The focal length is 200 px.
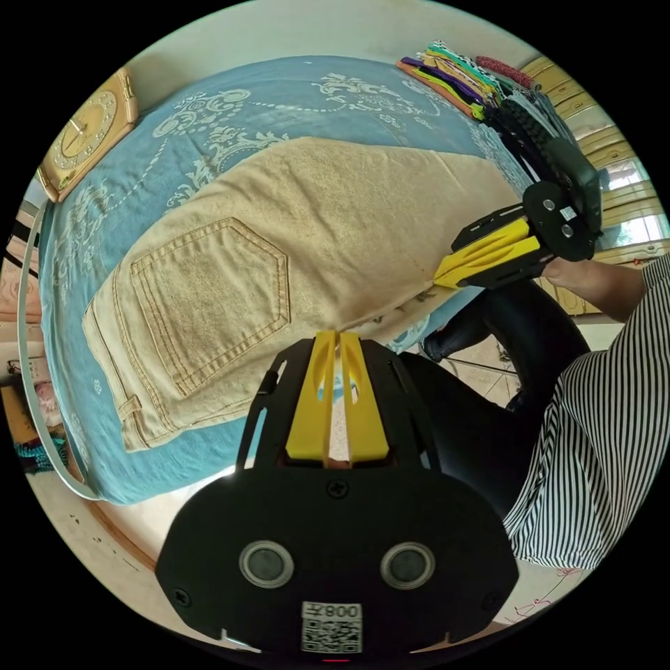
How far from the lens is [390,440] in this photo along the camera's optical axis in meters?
0.07

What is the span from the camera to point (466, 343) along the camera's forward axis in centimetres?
64.4

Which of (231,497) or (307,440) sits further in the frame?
(307,440)

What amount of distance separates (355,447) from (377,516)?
27 millimetres

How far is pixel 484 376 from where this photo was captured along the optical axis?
1021 mm

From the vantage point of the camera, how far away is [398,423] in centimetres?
7.1

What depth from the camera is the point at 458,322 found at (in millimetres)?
638

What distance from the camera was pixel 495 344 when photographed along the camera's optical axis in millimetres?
1043

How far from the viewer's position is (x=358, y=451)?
0.06m

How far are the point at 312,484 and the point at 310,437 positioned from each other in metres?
0.02

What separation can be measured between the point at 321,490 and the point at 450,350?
88.1 centimetres

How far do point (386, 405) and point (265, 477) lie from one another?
5.3 cm

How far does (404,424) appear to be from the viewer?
0.07m

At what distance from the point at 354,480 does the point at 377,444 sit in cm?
1.9

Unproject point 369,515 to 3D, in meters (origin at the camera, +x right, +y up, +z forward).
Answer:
(0.008, -0.047, 0.040)

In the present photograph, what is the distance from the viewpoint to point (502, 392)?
1.07 metres

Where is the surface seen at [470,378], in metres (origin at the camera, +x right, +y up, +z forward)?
(0.784, -0.222, 1.005)

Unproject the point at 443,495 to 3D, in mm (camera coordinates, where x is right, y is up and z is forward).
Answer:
(31, -46, 42)

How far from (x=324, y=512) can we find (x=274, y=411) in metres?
0.04
